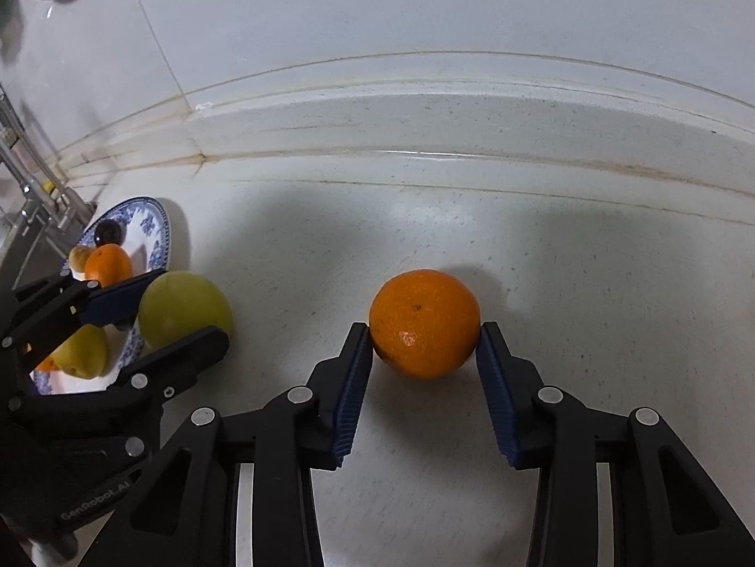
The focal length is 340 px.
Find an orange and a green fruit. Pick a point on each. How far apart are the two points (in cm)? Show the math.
Orange: at (423, 322), depth ≈ 10.3 cm
Green fruit: at (180, 302), depth ≈ 11.3 cm
Difference across the image ≈ 10.2 cm
Depth difference = 11.3 − 10.3 = 1.0 cm
Straight-line distance = √(difference across the image² + depth difference²) = √(10.2² + 1.0²) = 10.2 cm
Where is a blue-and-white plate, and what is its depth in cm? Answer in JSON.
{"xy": [144, 221], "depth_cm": 19.9}
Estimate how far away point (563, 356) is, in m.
0.12
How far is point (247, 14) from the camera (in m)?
0.15
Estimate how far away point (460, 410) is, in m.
0.12
